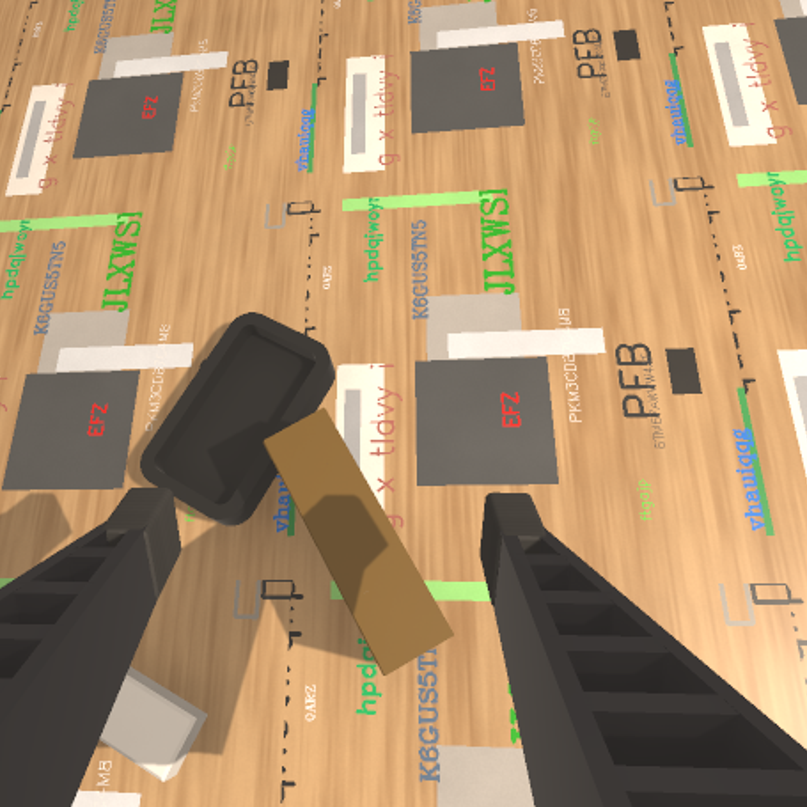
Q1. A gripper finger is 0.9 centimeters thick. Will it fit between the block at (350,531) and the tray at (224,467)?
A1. no

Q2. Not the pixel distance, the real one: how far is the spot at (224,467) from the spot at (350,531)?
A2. 6.8 centimeters

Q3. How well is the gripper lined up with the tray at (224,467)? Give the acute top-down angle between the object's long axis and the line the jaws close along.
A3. 61 degrees

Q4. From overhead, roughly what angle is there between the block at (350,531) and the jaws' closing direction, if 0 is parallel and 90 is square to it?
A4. 60 degrees

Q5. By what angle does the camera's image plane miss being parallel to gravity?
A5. 69 degrees

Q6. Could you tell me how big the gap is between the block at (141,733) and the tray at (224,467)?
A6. 5.5 centimeters

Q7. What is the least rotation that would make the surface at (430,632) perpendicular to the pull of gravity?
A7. 0 degrees

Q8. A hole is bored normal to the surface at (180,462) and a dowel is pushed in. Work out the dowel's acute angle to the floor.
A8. 89 degrees

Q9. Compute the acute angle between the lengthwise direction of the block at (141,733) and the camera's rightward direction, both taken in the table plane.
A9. 26 degrees

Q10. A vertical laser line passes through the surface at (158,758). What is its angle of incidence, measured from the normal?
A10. 1 degree

